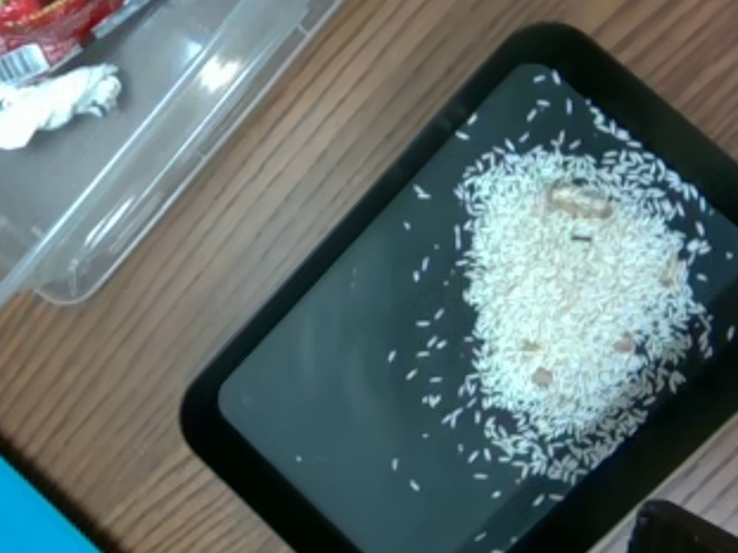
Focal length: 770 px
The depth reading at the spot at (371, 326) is 41.4 centimetres.
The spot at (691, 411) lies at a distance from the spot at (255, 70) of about 28.1 centimetres.
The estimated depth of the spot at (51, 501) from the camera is 42.9 centimetres.
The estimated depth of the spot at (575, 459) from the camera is 41.2 centimetres.
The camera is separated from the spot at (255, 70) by 41.0 centimetres.
